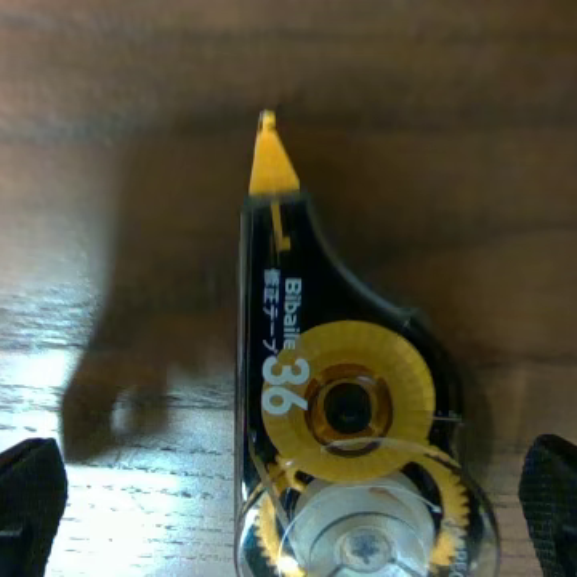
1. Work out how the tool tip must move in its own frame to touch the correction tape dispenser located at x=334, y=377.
right 0.007 metres / up 0.024 metres / back 0.003 metres
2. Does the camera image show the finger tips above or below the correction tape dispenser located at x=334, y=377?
below
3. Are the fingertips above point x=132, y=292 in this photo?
no
